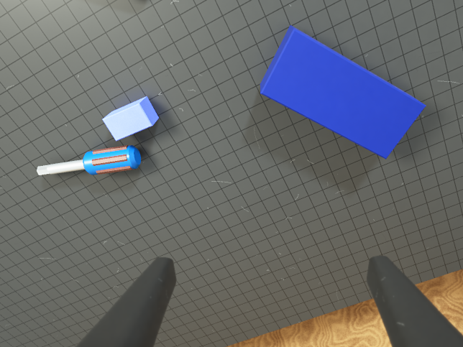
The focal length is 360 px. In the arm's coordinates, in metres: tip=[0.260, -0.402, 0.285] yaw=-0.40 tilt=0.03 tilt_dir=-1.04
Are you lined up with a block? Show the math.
Block: pixel (338, 93)
Spot straight below the gripper: (263, 103)
Error right in the image ≈ 0.053 m
Error up in the image ≈ 0.015 m
Image right, in the arm's axes = (cos(yaw), sin(yaw)) = (cos(-0.40), sin(-0.40)) = (0.921, -0.389)
Image up, in the arm's axes = (-sin(yaw), cos(yaw)) = (0.389, 0.921)
Move = error right × image right + error up × image up = 0.053 × (0.921, -0.389) + 0.015 × (0.389, 0.921) = (0.055, -0.007) m
Goal = tip + move = (0.260, -0.402) + (0.055, -0.007) = (0.315, -0.409) m
Length of the move = √(0.055² + (-0.007)²) = 0.055 m
Lined up (within 0.02 m)? 0.055 ≥ 0.02, so no
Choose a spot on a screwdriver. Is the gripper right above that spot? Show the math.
Screwdriver: pixel (98, 162)
Spot straight below the gripper: (263, 103)
Error right in the image ≈ -0.136 m
Error up in the image ≈ -0.039 m
Image right, in the arm's axes = (cos(yaw), sin(yaw)) = (cos(-0.40), sin(-0.40)) = (0.921, -0.389)
Image up, in the arm's axes = (-sin(yaw), cos(yaw)) = (0.389, 0.921)
Move = error right × image right + error up × image up = -0.136 × (0.921, -0.389) + (-0.039) × (0.389, 0.921) = (-0.140, 0.017) m
Goal = tip + move = (0.260, -0.402) + (-0.140, 0.017) = (0.120, -0.385) m
Length of the move = √((-0.140)² + 0.017²) = 0.141 m
Lined up (within 0.02 m)? 0.141 ≥ 0.02, so no
